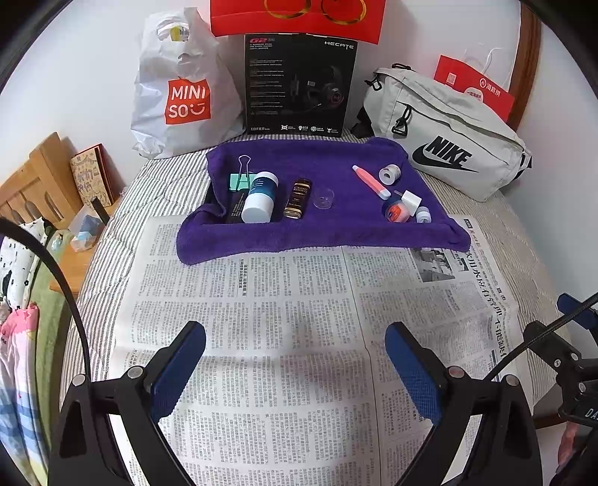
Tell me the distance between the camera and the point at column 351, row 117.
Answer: around 490 millimeters
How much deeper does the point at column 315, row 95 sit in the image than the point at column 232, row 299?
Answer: around 142 millimeters
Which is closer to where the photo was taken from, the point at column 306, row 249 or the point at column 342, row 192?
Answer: the point at column 306, row 249
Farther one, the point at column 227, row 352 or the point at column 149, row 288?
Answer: the point at column 149, row 288
